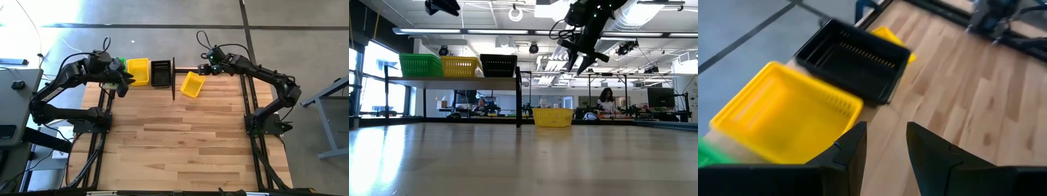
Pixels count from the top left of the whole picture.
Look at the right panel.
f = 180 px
Q1. From the camera, how far is the black basket located at [853, 60]?
A1. 13.6 inches.

Q2. From where this photo was taken, how far away is pixel [812, 126]?
A2. 11.5 inches.

Q3. Report the depth value at pixel [751, 23].
A3. 69.3 inches.

Q4. Order pixel [984, 104] and pixel [782, 88] by distance to the camera: which is closest?
A4. Pixel [782, 88].

Q5. Range to pixel [1000, 122]?
A5. 19.6 inches.

Q6. Calculate the distance from pixel [984, 104] to pixel [987, 74].
A6. 4.9 inches.

Q7. Tell me the distance between the camera and pixel [987, 74].
A7. 23.0 inches.

Q8. how far is the black basket located at [853, 60] from pixel [751, 23] in real life
A8. 77.8 inches.

